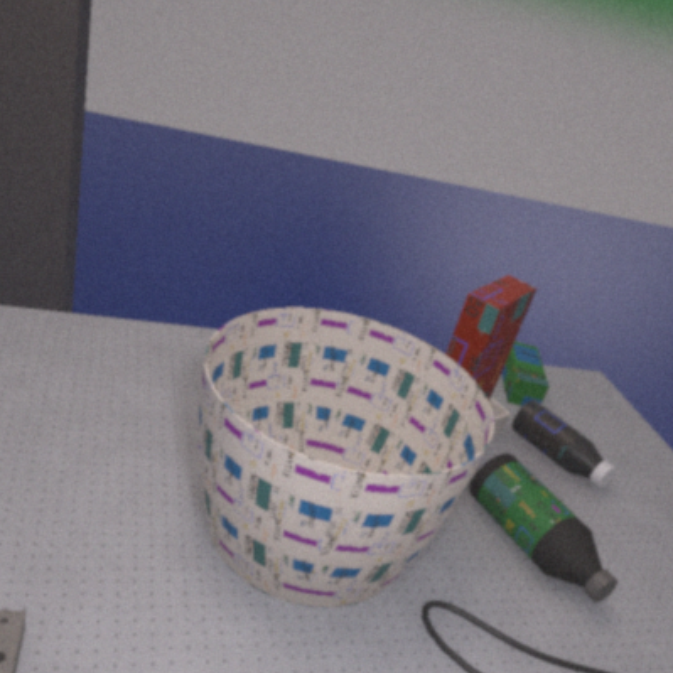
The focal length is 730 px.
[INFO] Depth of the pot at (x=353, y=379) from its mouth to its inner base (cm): 17 cm
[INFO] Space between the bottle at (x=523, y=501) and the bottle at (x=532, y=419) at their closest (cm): 10 cm
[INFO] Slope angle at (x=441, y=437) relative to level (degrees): 82 deg
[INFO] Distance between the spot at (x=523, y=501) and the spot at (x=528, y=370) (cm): 33 cm
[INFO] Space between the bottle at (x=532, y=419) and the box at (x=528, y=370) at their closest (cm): 5 cm
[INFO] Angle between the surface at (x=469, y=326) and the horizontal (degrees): 90 deg
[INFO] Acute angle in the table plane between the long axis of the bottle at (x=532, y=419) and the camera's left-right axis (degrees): 52 deg
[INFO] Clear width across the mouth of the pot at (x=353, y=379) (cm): 24 cm
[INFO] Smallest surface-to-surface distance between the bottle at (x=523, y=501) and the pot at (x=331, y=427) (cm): 8 cm
